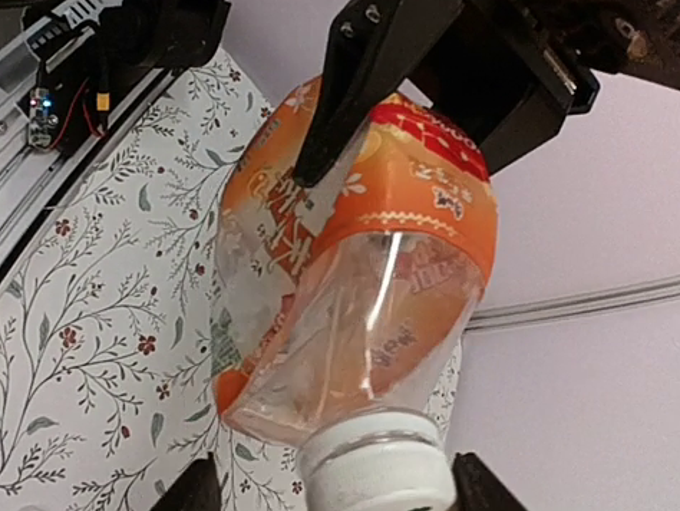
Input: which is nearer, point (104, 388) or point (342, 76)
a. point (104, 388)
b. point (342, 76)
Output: b
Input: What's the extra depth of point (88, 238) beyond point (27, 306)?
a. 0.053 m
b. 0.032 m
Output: a
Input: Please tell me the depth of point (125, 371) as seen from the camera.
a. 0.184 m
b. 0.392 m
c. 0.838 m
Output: b
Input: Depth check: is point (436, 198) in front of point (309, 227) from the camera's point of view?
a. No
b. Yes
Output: b
